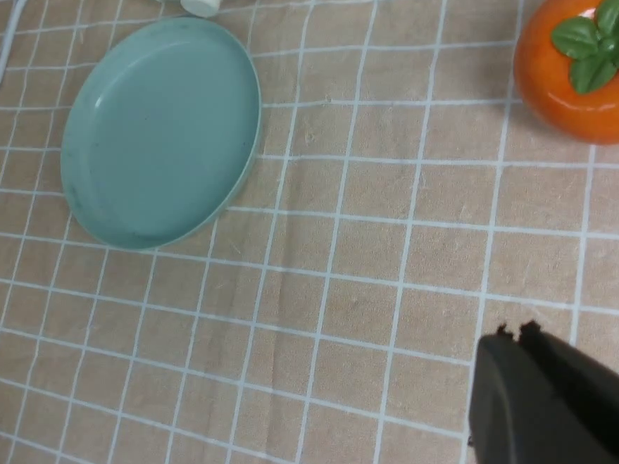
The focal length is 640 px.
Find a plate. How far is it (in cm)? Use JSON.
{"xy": [160, 132], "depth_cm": 50.0}
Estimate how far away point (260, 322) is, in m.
0.434
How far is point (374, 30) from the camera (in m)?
0.445
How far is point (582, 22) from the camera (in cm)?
32.3
